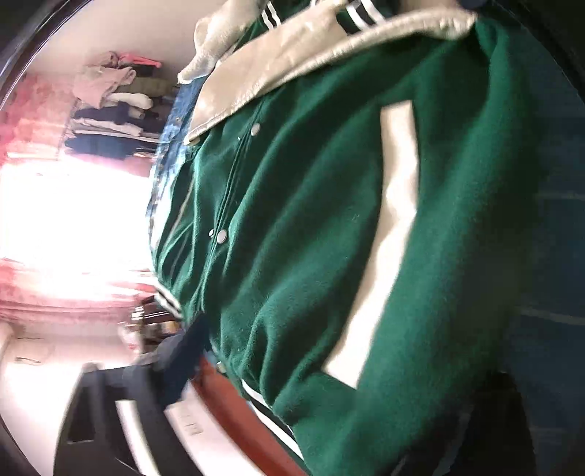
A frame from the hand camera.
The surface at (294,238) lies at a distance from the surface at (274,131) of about 5.0 in.
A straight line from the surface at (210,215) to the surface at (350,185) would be 7.7 in long.
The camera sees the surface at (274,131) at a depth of 8.7 in.
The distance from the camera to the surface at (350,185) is 6.0 in.
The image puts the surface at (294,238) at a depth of 7.0 in.
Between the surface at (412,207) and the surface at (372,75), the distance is 4.9 in.
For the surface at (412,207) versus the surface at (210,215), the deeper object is the surface at (210,215).
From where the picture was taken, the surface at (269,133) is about 8.8 in away.
